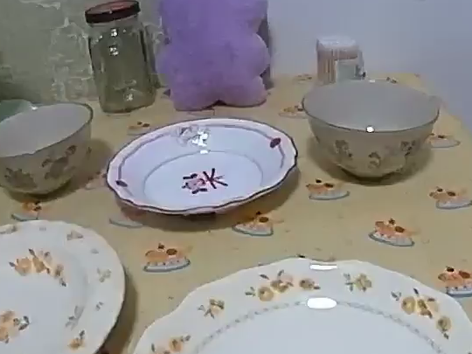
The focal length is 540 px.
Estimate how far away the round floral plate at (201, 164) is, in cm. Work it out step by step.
True size: about 17.5 cm
Opposite edges: (107, 174), (296, 158)
Size in the image = sqrt((296 - 107)^2 + (174 - 158)^2) = 190 px
Distance = focal length * true size / size in the image = 540 * 17.5 / 190 = 49.7 cm
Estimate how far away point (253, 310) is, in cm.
34.7
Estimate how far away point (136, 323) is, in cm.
37.1
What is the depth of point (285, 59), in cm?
74.0
